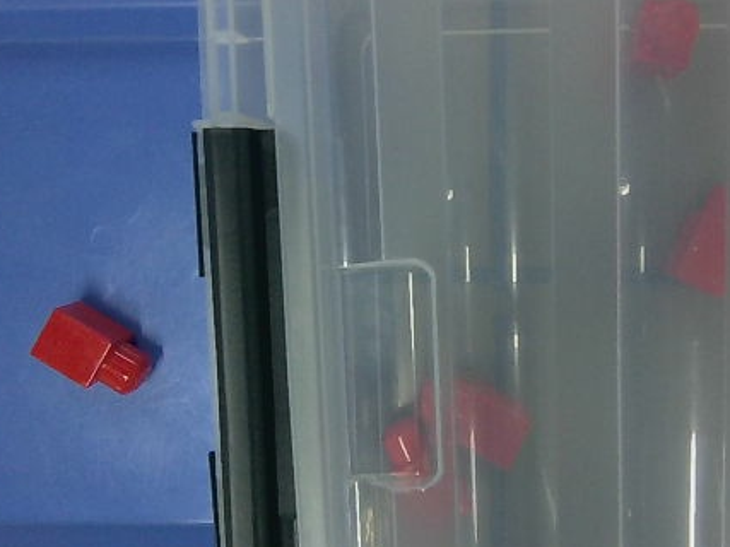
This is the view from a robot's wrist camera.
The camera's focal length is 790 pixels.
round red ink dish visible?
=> Nope
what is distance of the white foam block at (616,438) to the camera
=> White foam block not visible
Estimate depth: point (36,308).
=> 45.9 centimeters
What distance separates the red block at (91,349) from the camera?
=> 43.8 centimeters
